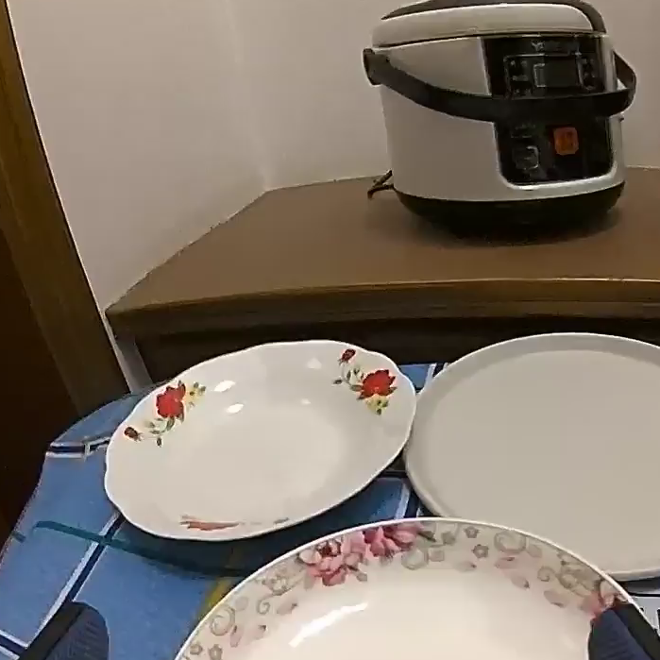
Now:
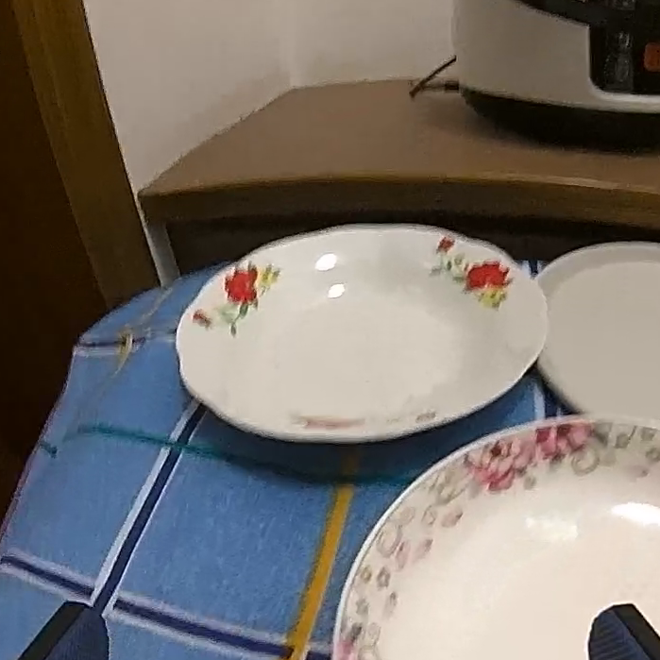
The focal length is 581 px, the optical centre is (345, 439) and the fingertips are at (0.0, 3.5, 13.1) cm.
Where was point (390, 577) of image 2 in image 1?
[222, 652]
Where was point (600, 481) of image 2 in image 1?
[431, 575]
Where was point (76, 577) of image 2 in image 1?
[17, 641]
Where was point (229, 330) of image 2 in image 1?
[156, 441]
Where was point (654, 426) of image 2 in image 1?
[481, 523]
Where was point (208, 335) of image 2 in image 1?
[136, 446]
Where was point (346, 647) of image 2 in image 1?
out of view
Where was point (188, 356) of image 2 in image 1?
[112, 467]
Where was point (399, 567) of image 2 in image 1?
[233, 645]
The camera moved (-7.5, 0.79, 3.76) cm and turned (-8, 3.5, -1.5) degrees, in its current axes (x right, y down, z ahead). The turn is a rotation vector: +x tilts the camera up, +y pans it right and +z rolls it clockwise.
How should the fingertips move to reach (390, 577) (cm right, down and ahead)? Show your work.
Same point in image 1: (222, 652)
Lens distortion: large, but it has little effect on this depth
Without the rotation = (222, 652) rotated by (8, -3.5, 1.5) degrees = (186, 563)
Shift in x = 186 − 390 = -204 px
Pixels from centre = 186 − 345 = -159 px
Depth = (focal length × move right − pixels from centre × move ahead) / shift = (581 × (-7.5) − (-159) × 3.76) / (-204) = (-4357.5 − (-597.84)) / (-204) = -3759.66 / (-204) = 18.4 cm
Right of the camera = (x − centre x) × depth / focal length = (390 − 345) × 18.4 / 581 = 1.4 cm
Down from the camera = (y − centre y) × depth / focal length = (577 − 439) × 18.4 / 581 = 4.4 cm
Offset = (right, down, depth) − fingertips = (1.4, 4.4, 18.4) − (0.0, 3.5, 13.1) = (1.4, 0.9, 5.3) cm
If I closed now, would that point be between the fingertips? no
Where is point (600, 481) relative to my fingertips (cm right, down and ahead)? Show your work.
Same point in image 1: (431, 575)
Lens distortion: too large to triangulate
Estimated depth ≈ 20.0 cm
Right of the camera ≈ 9.5 cm
Down from the camera ≈ 1.5 cm
Offset = (right, down, depth) − fingertips = (9.5, 1.5, 20.0) − (0.0, 3.5, 13.1) = (9.5, -2.0, 6.9) cm
If I closed now, would that point be between the fingertips? no
